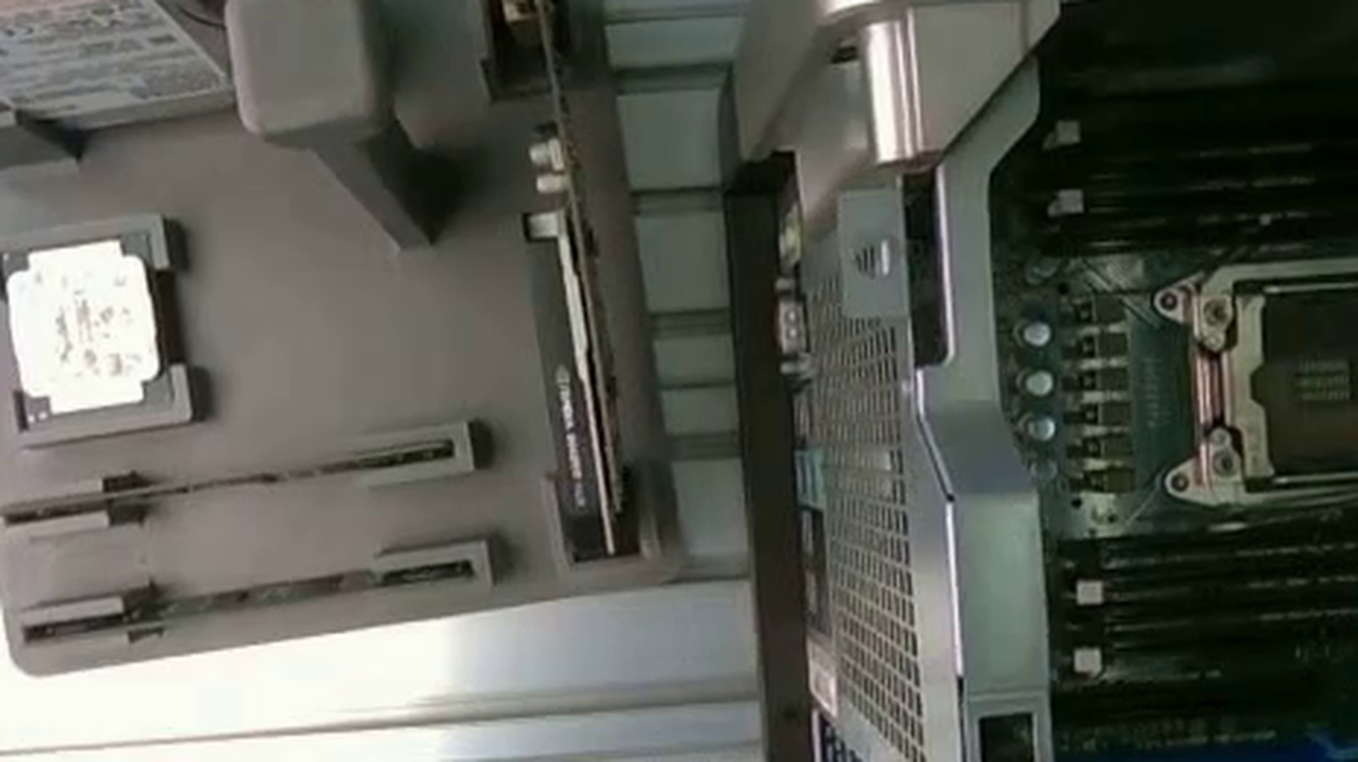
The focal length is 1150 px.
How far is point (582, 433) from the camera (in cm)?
29.2
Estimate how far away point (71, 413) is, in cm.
35.1
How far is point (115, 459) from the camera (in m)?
0.360
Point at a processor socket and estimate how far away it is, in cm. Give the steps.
Pixel: (1327, 360)
Edge pixels: (1313, 262), (1329, 500)
Span in the image = √((1329 - 1313)² + (500 - 262)²) = 239 px
Real span ≈ 7.4 cm
Distance from the camera = focal length × real span / span in the image = 1150 × 7.4 / 239 = 35.6 cm
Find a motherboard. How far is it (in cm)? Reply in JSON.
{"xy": [1274, 293], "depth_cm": 35.2}
